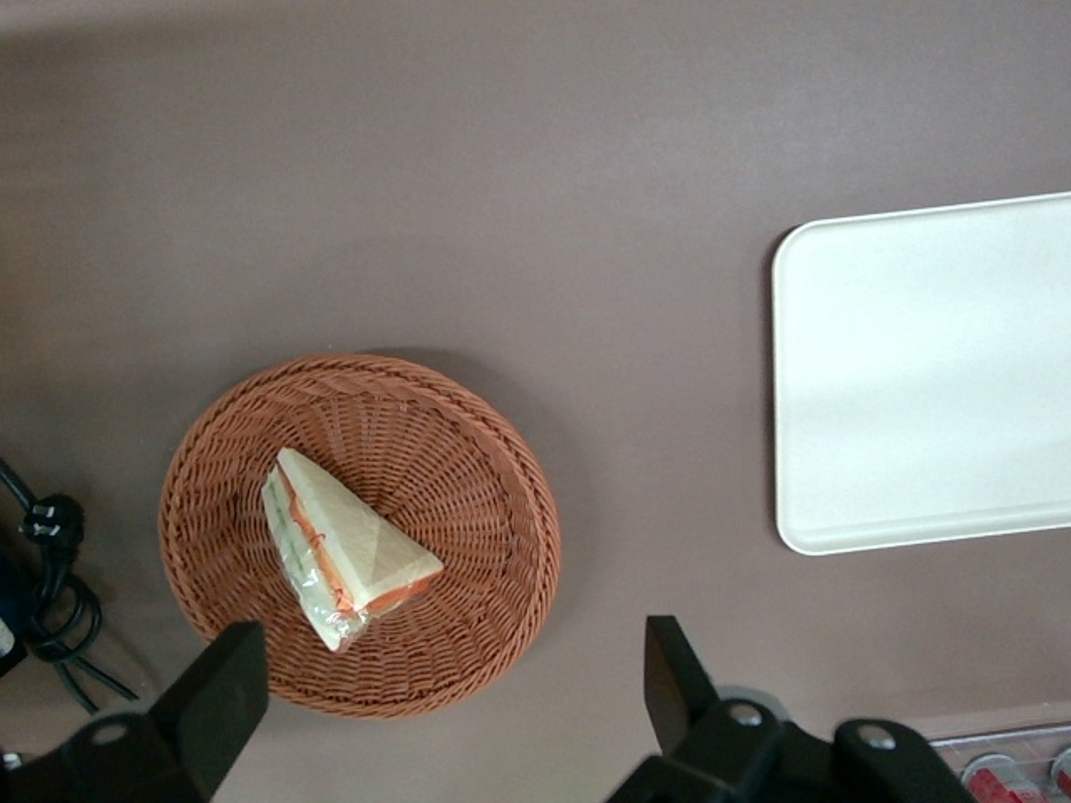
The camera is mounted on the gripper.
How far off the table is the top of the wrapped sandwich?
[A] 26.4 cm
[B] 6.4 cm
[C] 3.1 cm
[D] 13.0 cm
[D]
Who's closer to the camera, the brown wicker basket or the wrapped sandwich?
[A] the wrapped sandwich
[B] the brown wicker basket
[A]
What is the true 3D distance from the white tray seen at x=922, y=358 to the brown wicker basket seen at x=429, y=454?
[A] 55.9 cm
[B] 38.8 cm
[B]
